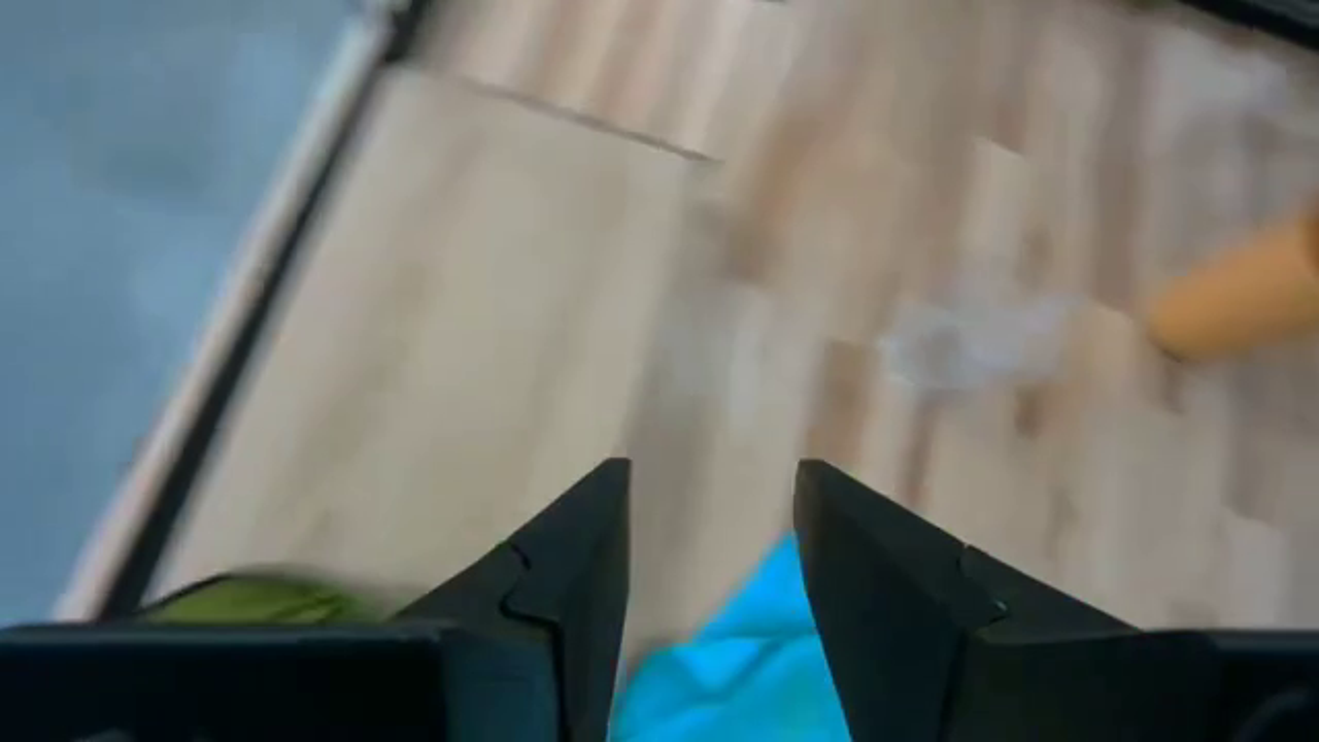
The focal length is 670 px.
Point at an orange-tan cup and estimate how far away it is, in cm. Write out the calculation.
Location: (1243, 301)
Opposite edges: (1226, 252), (1258, 343)
Span in pixels = sqrt((1258 - 1226)^2 + (343 - 252)^2) = 96 px
True span: about 6.3 cm
Distance from the camera = focal length * true span / span in pixels = 670 * 6.3 / 96 = 44.0 cm
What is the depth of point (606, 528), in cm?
8.0
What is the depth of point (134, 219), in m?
1.216
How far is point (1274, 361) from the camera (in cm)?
50.4
